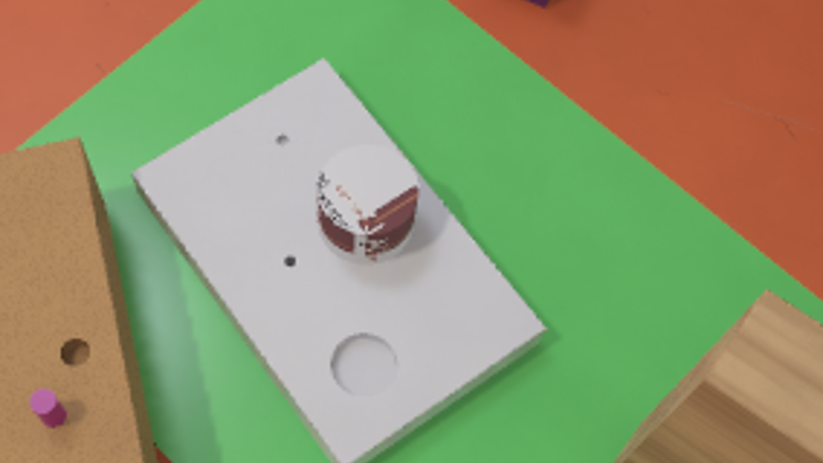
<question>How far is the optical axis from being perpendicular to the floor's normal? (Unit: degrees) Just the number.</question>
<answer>65</answer>
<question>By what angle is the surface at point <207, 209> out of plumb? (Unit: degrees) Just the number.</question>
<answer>90</answer>
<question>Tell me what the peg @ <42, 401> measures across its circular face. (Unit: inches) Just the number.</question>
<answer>0.3</answer>
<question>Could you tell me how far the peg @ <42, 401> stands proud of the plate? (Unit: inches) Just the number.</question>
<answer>0.7</answer>
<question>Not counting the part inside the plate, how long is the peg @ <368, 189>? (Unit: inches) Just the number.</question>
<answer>1.1</answer>
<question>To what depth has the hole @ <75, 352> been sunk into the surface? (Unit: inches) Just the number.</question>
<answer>0.3</answer>
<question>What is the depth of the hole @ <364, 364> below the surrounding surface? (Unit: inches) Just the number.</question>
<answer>0.2</answer>
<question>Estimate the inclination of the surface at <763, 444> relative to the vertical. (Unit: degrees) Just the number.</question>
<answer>0</answer>
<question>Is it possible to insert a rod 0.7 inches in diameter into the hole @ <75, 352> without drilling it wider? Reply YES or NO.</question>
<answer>NO.</answer>
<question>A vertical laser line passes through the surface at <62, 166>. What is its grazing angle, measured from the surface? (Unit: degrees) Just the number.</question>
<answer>90</answer>
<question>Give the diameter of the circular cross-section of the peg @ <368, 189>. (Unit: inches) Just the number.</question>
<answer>1.5</answer>
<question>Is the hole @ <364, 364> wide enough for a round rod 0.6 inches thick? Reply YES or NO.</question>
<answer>YES.</answer>
